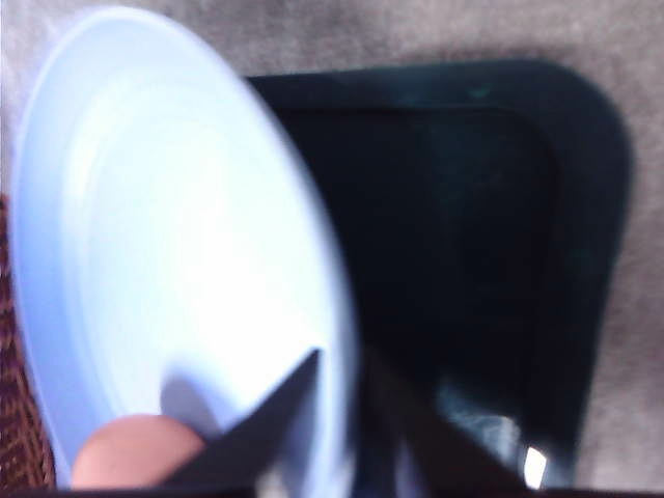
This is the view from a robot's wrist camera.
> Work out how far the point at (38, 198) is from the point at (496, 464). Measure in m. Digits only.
0.219
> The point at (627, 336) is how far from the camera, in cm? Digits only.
9.9
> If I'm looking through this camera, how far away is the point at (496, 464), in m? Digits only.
0.071
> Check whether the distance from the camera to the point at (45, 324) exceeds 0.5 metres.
nope
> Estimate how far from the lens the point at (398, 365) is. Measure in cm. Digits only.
13.1
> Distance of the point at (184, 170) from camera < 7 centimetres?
nope
